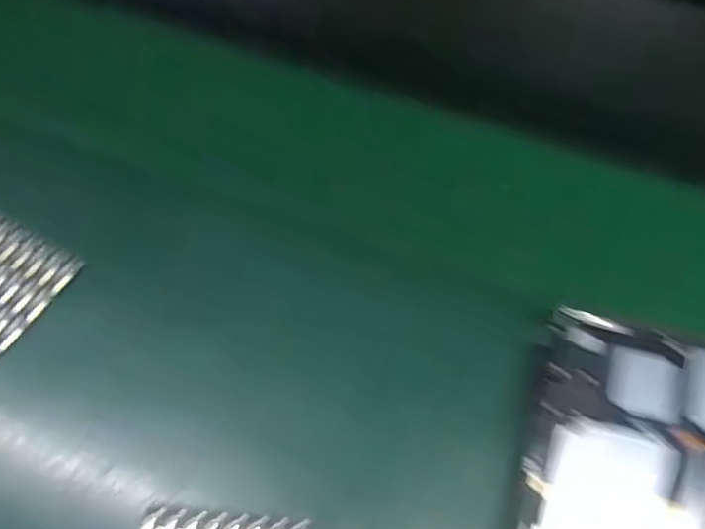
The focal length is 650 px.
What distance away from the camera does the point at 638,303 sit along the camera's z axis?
0.484 meters

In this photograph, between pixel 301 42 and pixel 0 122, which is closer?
pixel 0 122

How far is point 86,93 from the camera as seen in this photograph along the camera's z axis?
82.8cm

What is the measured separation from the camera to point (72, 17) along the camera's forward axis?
77.2 cm

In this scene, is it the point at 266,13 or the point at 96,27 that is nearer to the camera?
the point at 96,27

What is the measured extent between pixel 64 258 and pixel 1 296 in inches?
1.53

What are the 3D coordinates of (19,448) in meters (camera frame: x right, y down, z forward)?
(-0.167, 0.095, 0.342)

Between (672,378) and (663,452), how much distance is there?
1.62 inches

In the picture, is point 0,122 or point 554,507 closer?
point 554,507

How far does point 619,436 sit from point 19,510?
297 millimetres

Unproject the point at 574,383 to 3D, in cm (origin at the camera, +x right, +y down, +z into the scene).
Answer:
(11.4, 6.1, 31.7)

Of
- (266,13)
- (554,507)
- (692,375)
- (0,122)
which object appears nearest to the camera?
(554,507)

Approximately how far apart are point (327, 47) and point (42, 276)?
74.1cm

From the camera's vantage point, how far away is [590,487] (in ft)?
0.942

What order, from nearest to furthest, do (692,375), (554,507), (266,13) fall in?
(554,507) → (692,375) → (266,13)

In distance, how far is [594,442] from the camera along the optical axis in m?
0.298

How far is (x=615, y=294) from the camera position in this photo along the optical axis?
1.611 ft

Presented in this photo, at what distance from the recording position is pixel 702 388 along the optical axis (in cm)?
31.2

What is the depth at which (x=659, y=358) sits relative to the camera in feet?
1.058

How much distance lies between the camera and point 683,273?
0.474 meters

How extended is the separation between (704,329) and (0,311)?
0.467 m

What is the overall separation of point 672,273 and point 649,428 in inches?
8.38

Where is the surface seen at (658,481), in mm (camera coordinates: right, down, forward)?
(147, 104, 289)
